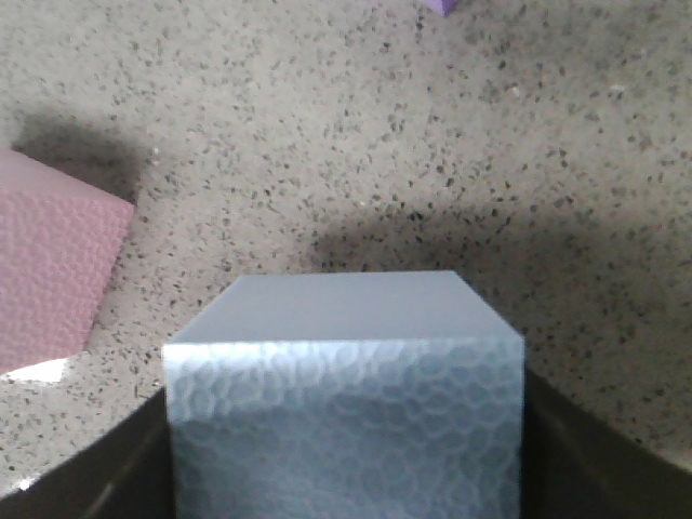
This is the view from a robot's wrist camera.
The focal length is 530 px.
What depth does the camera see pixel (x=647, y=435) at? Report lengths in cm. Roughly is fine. 15 cm
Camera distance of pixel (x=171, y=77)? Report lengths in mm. 193 mm
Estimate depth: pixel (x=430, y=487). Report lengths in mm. 85 mm
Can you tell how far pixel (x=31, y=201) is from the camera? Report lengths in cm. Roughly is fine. 15 cm
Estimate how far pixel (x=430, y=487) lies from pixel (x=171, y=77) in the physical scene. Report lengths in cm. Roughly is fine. 17 cm
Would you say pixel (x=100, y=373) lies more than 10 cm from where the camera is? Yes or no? yes
